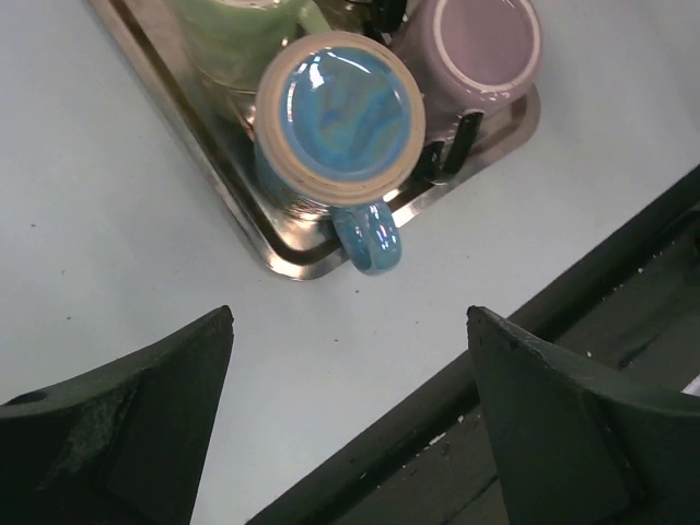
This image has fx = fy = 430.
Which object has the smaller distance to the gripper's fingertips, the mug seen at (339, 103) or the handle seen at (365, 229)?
The handle.

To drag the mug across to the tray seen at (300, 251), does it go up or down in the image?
Down.

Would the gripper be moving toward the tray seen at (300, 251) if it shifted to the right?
No.

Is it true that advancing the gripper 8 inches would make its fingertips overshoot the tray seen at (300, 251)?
Yes.

